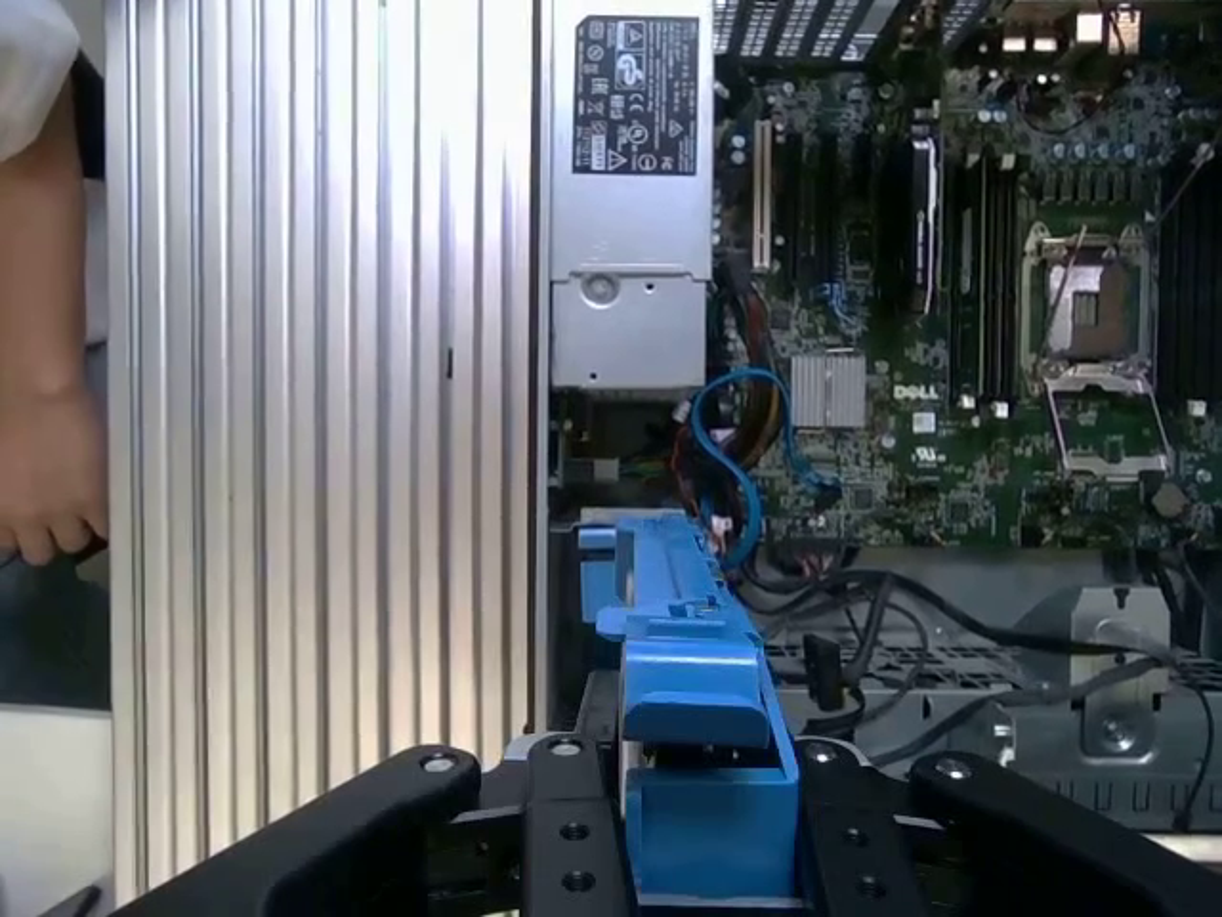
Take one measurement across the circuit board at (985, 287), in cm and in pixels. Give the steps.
Actual size ≈ 27.7 cm
Edges: (982, 71), (989, 545)
Size in pixels = √((989 − 982)² + (545 − 71)²) = 474 px
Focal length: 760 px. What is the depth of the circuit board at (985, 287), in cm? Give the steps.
Distance from the camera = focal length × actual size / size in pixels = 760 × 27.7 / 474 = 44.4 cm
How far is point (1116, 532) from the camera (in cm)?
44.8
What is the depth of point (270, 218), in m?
0.47
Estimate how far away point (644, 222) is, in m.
0.30
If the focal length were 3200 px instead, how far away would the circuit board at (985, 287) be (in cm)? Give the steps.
Distance from the camera = focal length × actual size / size in pixels = 3200 × 27.7 / 474 = 187.0 cm
